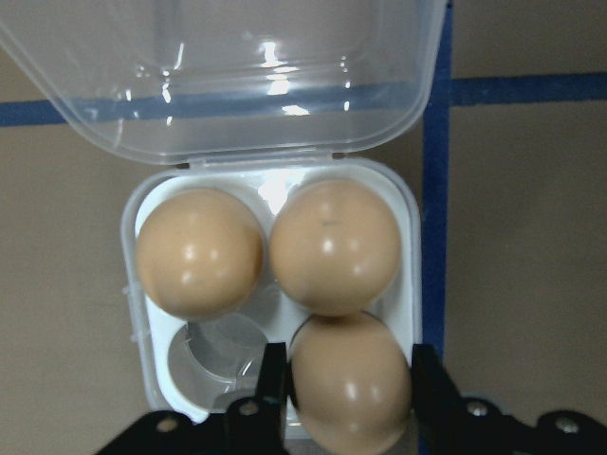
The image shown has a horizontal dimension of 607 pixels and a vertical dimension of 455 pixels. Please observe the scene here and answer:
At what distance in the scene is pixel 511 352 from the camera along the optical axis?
0.613 feet

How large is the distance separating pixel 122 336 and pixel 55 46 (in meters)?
0.125

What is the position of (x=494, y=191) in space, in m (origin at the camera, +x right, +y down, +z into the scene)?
(0.074, -0.014, 0.175)

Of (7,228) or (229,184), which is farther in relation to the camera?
(7,228)

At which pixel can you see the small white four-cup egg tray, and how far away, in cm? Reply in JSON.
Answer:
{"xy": [407, 285], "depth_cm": 15.2}

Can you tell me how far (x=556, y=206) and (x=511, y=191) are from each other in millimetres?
19

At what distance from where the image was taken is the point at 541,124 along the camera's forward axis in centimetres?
16.8

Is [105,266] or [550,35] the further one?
[105,266]

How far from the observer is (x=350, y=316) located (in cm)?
14.7

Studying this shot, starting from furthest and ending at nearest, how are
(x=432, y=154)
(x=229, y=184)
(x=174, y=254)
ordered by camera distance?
(x=432, y=154) > (x=229, y=184) > (x=174, y=254)

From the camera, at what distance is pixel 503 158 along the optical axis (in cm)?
17.2

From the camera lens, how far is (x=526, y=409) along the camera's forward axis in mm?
191

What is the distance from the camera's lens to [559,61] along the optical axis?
0.536ft

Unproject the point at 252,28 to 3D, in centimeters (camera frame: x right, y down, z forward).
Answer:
(-2.1, -7.6, 16.7)

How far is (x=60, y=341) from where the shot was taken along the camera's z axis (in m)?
0.202

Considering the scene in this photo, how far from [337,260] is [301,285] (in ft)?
0.044

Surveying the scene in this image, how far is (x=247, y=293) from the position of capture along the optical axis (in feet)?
0.451

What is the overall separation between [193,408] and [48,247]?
0.317 ft
